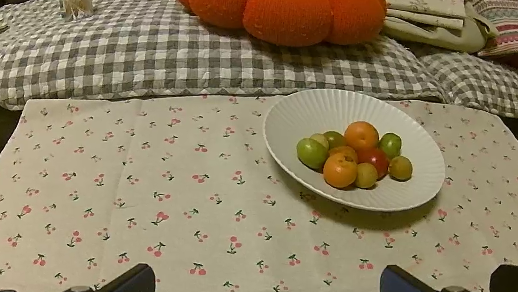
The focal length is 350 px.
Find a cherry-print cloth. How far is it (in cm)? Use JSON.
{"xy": [268, 271], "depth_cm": 29.4}
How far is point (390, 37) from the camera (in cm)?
67.0
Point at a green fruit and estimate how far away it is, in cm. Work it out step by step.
Position in the image: (312, 153)
Endpoints: (296, 145), (325, 161)
Size in the image = sqrt((325 - 296)^2 + (161 - 145)^2) = 33 px
True size ≈ 3.4 cm
Depth = focal length * true size / size in the image = 350 * 3.4 / 33 = 36.1 cm
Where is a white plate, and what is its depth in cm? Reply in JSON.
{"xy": [299, 115], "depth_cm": 42.2}
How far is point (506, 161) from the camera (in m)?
0.448
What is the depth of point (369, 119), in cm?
43.8
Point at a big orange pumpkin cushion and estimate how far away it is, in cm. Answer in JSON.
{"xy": [294, 2], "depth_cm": 43.9}
